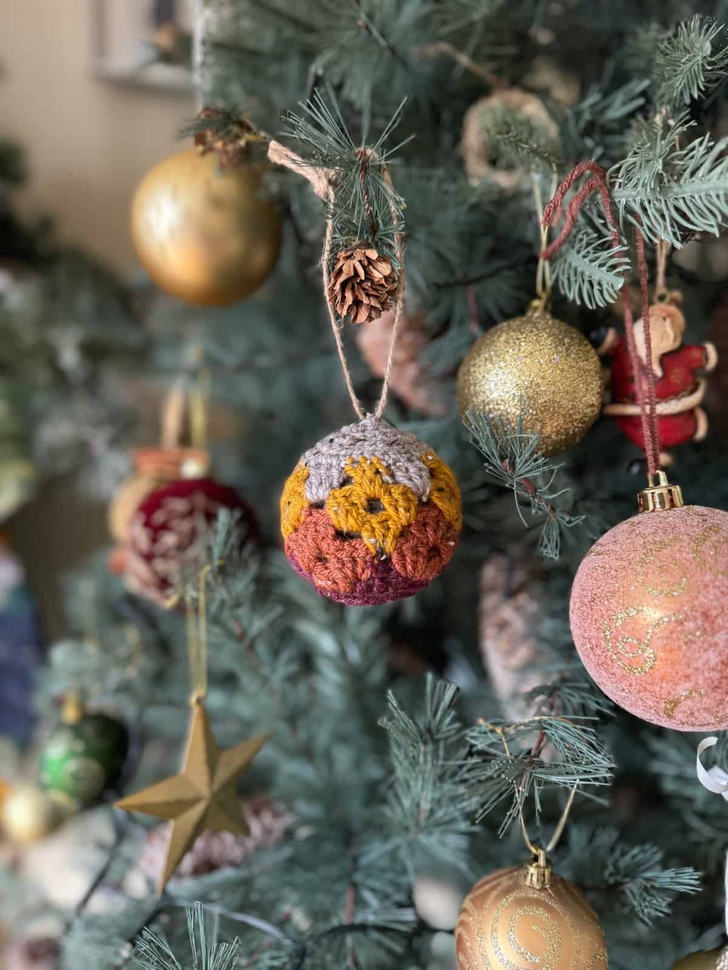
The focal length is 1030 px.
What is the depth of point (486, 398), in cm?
42.6
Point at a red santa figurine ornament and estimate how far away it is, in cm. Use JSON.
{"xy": [668, 379], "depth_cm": 44.5}
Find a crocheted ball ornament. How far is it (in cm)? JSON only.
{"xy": [370, 514], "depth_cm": 38.9}
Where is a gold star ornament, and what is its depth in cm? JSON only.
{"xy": [197, 790], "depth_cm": 50.1}
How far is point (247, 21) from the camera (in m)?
0.592
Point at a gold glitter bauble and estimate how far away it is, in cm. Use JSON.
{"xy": [205, 228], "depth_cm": 51.1}
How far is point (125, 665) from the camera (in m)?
0.676
